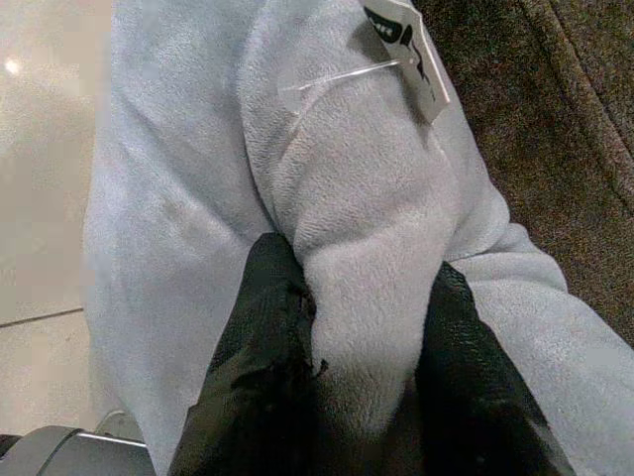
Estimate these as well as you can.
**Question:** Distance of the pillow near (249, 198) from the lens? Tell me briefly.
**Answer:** The depth of the pillow near (249, 198) is 9.9 centimetres.

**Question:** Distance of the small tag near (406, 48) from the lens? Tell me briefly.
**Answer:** The depth of the small tag near (406, 48) is 7.4 centimetres.

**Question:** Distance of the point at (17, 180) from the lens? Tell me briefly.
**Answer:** The depth of the point at (17, 180) is 44.0 centimetres.

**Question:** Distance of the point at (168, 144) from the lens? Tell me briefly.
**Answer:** The depth of the point at (168, 144) is 10.5 centimetres.

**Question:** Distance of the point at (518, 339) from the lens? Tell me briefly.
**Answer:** The depth of the point at (518, 339) is 8.6 centimetres.

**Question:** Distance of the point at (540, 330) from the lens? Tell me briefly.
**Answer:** The depth of the point at (540, 330) is 8.8 centimetres.

